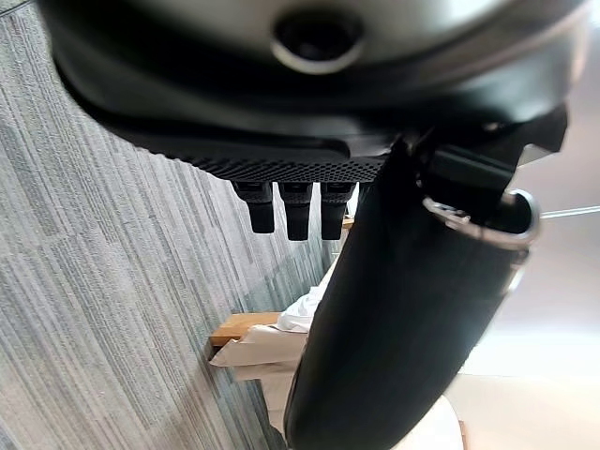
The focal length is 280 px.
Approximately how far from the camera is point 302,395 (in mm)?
84

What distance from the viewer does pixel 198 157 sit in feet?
0.233

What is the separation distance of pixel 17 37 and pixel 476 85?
2.606 feet

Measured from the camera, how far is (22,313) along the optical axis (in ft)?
1.583

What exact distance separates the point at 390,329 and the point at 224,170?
0.210ft

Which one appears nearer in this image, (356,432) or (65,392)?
(356,432)

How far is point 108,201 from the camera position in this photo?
2.072ft

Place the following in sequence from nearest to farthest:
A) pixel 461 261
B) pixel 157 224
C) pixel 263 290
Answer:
pixel 461 261, pixel 157 224, pixel 263 290

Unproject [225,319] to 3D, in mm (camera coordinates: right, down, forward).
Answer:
(-292, 275, 944)

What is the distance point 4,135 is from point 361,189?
67.7 cm

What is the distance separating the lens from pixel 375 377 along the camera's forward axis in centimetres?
7.3

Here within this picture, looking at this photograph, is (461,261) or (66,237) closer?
(461,261)

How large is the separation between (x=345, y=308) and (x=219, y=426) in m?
1.029

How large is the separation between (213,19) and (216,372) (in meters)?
1.002

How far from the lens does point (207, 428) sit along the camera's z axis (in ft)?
2.750

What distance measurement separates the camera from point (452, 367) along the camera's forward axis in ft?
0.230

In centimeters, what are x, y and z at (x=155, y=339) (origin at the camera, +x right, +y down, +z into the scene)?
(-39.4, 25.8, 71.0)

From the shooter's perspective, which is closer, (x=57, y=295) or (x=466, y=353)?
(x=466, y=353)

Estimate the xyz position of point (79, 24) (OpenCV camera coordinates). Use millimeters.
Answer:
(-36, -32, 43)

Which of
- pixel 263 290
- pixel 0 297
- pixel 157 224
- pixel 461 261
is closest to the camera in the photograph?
pixel 461 261

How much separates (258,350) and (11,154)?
667mm

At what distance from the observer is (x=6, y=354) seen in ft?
1.495

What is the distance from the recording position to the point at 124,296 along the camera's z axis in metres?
0.648
